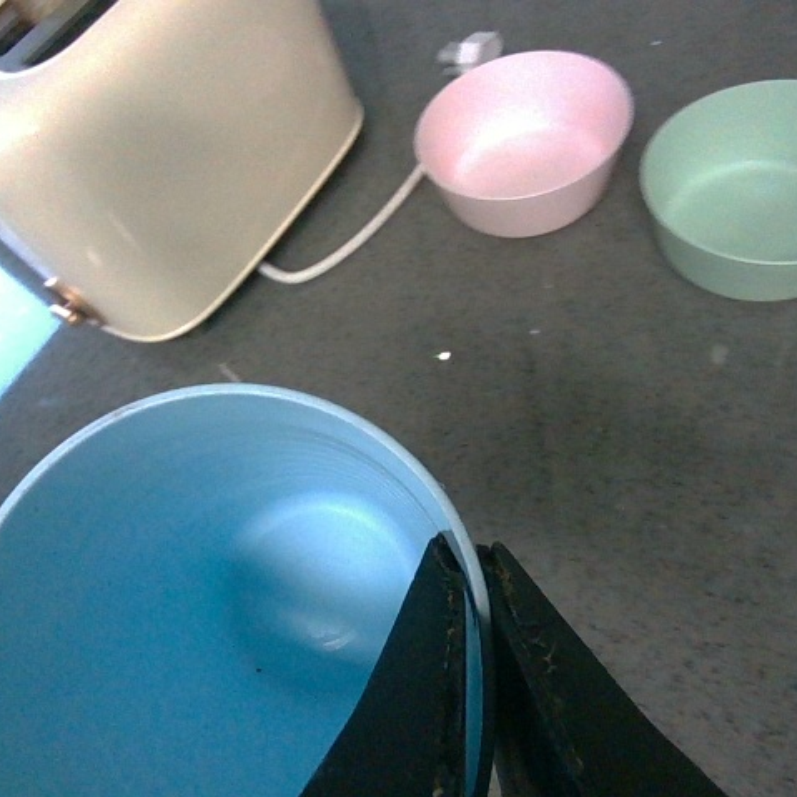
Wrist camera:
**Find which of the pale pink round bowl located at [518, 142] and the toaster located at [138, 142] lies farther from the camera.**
pale pink round bowl

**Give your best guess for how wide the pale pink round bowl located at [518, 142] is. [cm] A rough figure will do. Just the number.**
11

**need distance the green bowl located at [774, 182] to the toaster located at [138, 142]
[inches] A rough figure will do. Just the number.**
13

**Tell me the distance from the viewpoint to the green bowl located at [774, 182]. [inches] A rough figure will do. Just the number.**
14

